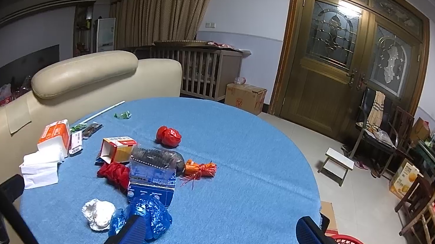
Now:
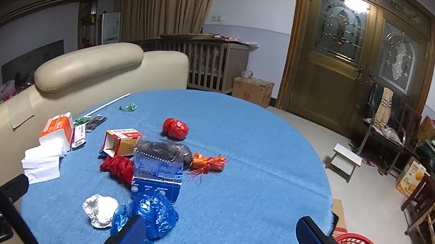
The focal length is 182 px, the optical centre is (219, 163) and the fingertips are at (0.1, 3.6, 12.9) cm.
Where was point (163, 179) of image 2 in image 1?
[158, 185]
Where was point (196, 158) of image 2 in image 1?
[188, 165]
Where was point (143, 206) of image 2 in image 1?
[139, 210]
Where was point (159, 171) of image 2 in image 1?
[153, 177]
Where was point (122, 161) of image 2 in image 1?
[118, 168]
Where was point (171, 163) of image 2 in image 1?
[165, 169]
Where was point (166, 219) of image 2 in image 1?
[160, 221]
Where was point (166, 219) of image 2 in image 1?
[161, 221]
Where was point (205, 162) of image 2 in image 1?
[197, 169]
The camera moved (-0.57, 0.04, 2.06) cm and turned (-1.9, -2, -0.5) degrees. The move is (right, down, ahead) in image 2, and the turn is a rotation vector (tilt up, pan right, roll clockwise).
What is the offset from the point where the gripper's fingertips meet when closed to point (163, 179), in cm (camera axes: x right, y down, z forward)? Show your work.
Match in image 1: (158, 185)
Lens distortion: small
Corrected for the turn = (158, 185) rotated by (1.9, 2, 0.5) degrees = (165, 178)
Parallax in x = 165 - 163 = 2 px, too small to triangulate
Estimated depth: about 28.8 cm
Right of the camera: about -9.1 cm
Down from the camera: about 2.7 cm
Offset = (right, down, depth) - fingertips = (-9.1, 2.7, 28.8) - (0.1, 3.6, 12.9) = (-9.2, -0.9, 15.9) cm
Between the fingers? no
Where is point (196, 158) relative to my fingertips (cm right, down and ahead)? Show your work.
Match in image 1: (188, 165)
Lens distortion: small
Corrected for the turn = (188, 165) rotated by (1.9, 2, 0.5) degrees = (195, 159)
Parallax in x = 195 - 196 = -1 px, too small to triangulate
Estimated depth: about 35.7 cm
Right of the camera: about -4.6 cm
Down from the camera: about -0.8 cm
Offset = (right, down, depth) - fingertips = (-4.6, -0.8, 35.7) - (0.1, 3.6, 12.9) = (-4.7, -4.4, 22.8) cm
Between the fingers? no
